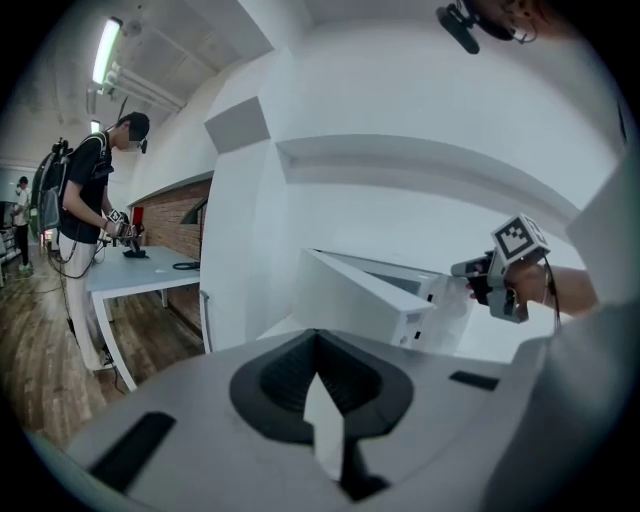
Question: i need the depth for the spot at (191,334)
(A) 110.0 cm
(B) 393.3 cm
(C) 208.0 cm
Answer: (A)

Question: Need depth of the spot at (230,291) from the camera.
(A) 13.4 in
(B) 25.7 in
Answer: (B)

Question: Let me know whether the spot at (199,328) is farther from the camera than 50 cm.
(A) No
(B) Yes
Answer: (B)

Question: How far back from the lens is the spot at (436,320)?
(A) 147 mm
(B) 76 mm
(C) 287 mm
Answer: (C)

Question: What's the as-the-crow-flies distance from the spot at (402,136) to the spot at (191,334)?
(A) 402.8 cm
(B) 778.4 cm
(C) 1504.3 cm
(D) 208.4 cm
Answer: (D)

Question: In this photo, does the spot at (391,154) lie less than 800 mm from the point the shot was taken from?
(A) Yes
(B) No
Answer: (A)

